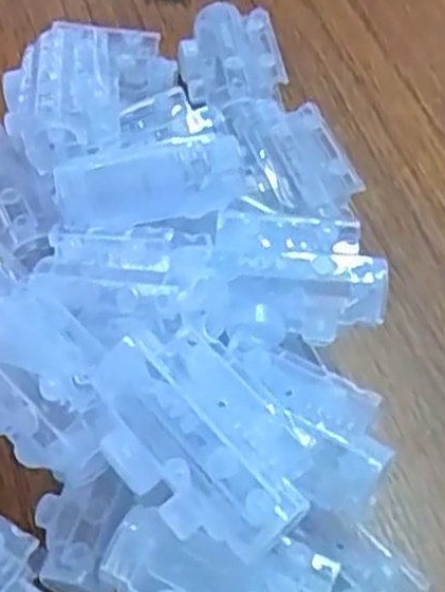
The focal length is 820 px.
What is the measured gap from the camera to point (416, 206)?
37.3 centimetres

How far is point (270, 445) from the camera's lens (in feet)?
0.74

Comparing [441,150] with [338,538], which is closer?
[338,538]

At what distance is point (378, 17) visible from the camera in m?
0.43

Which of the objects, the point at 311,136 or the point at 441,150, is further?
the point at 441,150

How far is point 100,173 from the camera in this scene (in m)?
0.29

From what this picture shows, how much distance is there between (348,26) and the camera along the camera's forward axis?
1.408ft

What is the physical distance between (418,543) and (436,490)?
0.075 feet

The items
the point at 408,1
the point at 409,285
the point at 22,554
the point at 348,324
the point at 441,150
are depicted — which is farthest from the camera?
the point at 408,1

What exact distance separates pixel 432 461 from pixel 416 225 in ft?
0.36

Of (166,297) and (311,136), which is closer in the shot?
(166,297)

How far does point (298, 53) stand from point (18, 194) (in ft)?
0.56

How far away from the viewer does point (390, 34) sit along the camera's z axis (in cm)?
43.0

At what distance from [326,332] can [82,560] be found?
108mm

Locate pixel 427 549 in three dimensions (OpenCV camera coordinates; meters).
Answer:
(0.071, 0.088, 0.292)

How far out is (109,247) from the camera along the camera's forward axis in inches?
10.62

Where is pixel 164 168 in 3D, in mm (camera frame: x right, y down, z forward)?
(-21, -46, 293)

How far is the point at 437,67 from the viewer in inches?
16.55

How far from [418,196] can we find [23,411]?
0.691 ft

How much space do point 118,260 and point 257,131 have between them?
4.68 inches

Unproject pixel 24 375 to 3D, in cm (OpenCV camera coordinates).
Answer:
(-6.0, 2.4, 24.9)

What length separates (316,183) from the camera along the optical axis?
34.0 cm

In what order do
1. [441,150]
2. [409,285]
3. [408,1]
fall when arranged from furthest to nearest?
[408,1] → [441,150] → [409,285]
